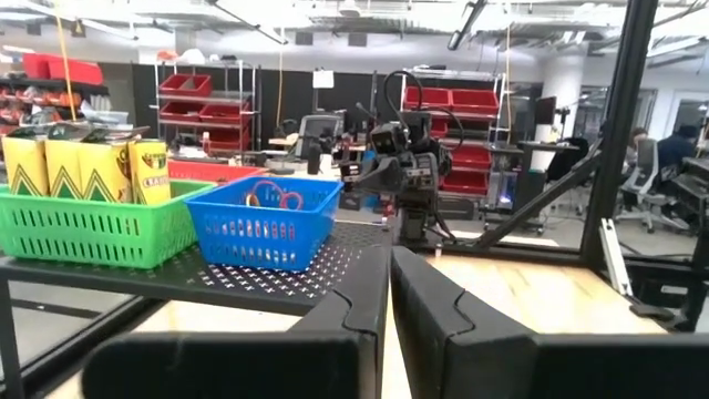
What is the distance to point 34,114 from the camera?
2.313 m

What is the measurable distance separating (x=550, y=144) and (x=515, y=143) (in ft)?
1.777

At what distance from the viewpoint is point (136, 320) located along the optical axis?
0.452 meters

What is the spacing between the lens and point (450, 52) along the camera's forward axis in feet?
15.120

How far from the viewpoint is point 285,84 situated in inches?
179.14

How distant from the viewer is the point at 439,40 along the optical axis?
15.151 ft

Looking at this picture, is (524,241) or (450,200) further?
(450,200)

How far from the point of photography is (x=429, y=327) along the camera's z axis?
6.9cm

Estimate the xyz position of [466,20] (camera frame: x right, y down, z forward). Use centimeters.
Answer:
(132.7, -220.8, 431.6)

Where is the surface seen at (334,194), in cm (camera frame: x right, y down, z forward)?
(-2.3, -0.8, 35.0)

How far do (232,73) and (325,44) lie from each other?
49.66 inches

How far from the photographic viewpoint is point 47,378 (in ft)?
1.126

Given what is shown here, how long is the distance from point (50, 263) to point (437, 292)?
34.3cm

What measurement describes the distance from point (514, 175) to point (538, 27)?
190.3cm

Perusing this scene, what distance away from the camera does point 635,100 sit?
66.3 centimetres

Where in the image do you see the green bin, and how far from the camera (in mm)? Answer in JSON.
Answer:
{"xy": [90, 226], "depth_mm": 276}

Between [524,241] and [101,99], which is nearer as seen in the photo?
[524,241]

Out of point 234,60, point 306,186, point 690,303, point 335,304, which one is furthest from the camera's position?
point 234,60
